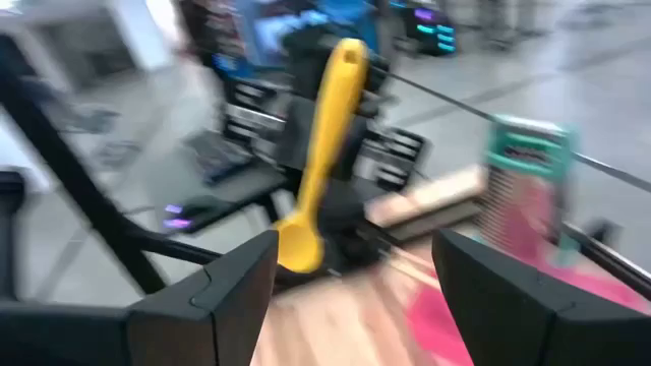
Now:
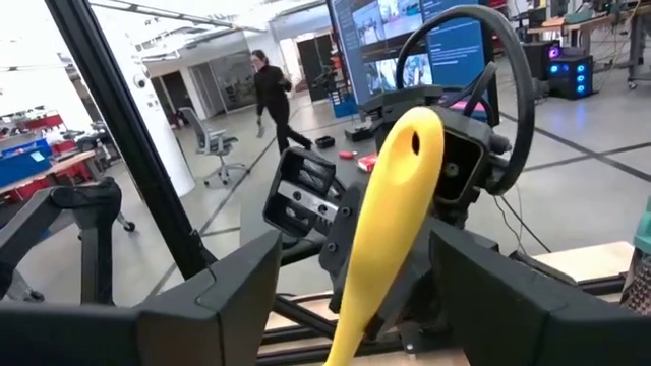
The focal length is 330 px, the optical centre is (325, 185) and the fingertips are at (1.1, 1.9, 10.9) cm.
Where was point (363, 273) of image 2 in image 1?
[325, 159]
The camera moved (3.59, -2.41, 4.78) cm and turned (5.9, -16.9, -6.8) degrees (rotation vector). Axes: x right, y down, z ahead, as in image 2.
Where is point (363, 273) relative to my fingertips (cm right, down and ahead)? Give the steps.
Same point in image 1: (325, 159)
Lens distortion: small
With the camera's turn undone = (325, 159) rotated by (-5.9, 16.9, 6.8) degrees = (426, 199)
Parallax in y = 199 - 273 = -74 px
Pixels from centre = 199 - 185 = 14 px
Depth = (focal length · move down - pixels from centre · move ahead) / parallax = (330 · (-2.41) - 14 · 4.78) / (-74) = (-795.3 - 66.92) / (-74) = -862.22 / (-74) = 11.7 cm
Right of the camera = (x - centre x) · depth / focal length = (363 - 325) · 11.7 / 330 = 1.3 cm
Down from the camera = (y - centre y) · depth / focal length = (273 - 185) · 11.7 / 330 = 3.1 cm
Offset = (right, down, depth) - fingertips = (1.3, 3.1, 11.7) - (1.1, 1.9, 10.9) = (0.2, 1.2, 0.8) cm
Between the fingers? maybe
